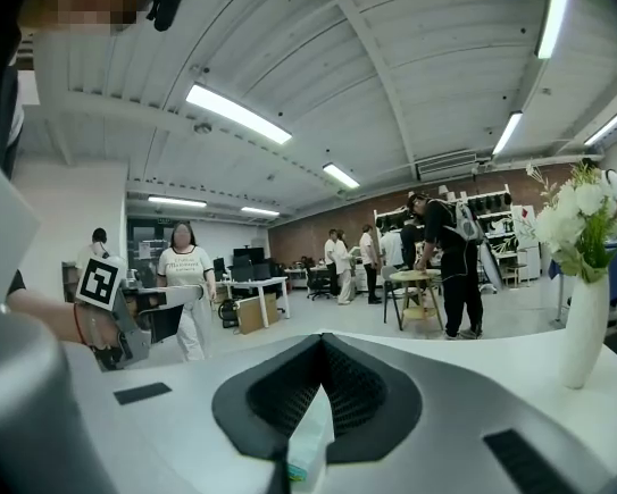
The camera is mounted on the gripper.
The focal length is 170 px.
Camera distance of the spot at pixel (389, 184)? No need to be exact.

approx. 420 cm

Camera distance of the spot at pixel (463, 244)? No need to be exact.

approx. 115 cm

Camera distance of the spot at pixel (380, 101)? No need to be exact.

approx. 174 cm

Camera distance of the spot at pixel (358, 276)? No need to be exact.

approx. 429 cm

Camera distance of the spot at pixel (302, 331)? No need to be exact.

approx. 239 cm

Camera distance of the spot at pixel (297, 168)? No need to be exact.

approx. 334 cm

